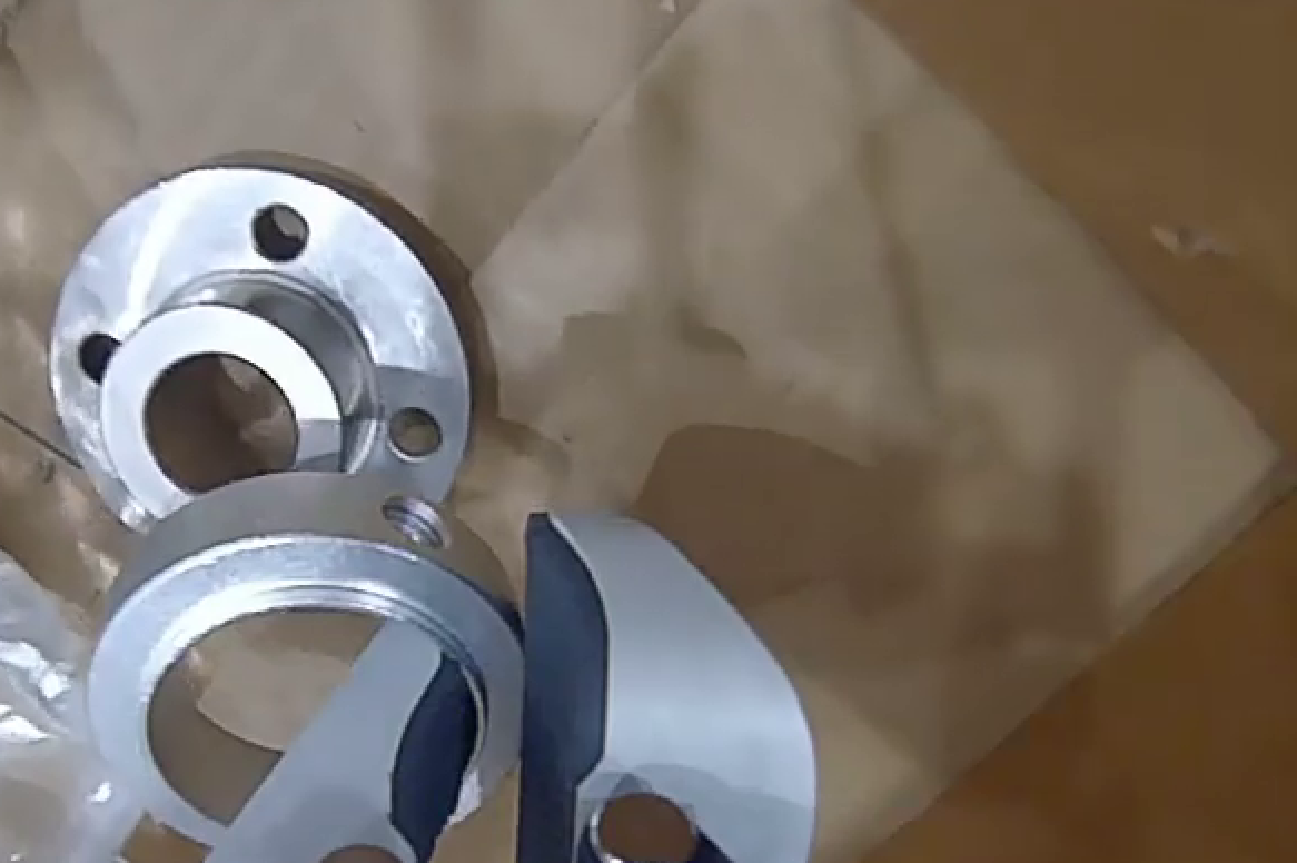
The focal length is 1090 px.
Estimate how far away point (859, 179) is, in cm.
13.6
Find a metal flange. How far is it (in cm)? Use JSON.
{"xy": [241, 323], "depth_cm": 13.2}
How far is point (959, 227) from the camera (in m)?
0.140
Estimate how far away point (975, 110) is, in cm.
13.1
